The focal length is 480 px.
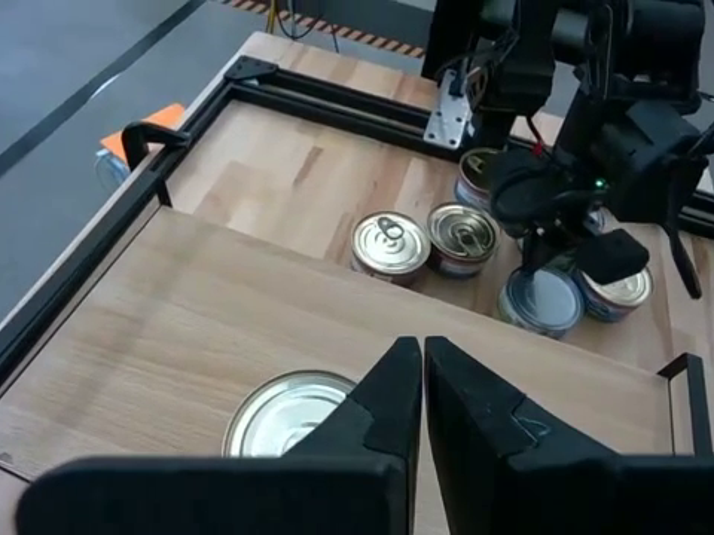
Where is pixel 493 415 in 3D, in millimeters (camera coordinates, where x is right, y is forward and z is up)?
(19, 67, -21)

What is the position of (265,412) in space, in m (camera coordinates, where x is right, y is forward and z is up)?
(-0.047, 0.252, -0.075)

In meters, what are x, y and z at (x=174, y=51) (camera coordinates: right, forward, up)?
(-0.799, 2.153, 0.953)

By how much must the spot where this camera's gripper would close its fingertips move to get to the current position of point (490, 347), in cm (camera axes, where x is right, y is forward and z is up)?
(7.9, 22.7, -3.6)

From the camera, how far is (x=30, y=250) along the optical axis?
4.908 feet

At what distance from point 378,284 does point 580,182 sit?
0.20 meters

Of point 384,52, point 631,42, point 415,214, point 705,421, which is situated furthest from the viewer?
point 384,52

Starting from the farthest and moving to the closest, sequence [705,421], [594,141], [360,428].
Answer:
[594,141], [705,421], [360,428]

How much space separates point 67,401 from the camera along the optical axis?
0.942 ft

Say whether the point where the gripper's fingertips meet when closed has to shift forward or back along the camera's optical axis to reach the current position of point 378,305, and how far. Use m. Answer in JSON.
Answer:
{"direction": "forward", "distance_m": 0.239}

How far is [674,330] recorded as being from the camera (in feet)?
1.76

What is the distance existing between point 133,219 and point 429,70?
67.1cm

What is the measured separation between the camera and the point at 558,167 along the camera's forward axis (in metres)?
0.42

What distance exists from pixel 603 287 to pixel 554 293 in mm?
54

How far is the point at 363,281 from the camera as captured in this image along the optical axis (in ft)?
1.18

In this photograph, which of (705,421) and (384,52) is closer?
(705,421)

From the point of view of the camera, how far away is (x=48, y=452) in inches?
10.65

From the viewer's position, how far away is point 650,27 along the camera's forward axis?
1.088 ft

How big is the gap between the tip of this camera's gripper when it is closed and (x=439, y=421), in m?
0.02

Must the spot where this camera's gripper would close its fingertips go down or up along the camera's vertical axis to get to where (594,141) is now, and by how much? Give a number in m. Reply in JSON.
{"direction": "up", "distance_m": 0.121}

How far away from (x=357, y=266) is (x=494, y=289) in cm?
16.2

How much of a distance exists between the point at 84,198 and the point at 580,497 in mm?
1854

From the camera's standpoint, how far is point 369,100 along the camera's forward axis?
71.0cm

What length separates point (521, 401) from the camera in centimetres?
7.1

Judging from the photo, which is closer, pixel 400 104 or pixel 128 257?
pixel 128 257

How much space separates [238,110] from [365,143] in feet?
0.60

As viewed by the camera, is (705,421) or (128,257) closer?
(705,421)
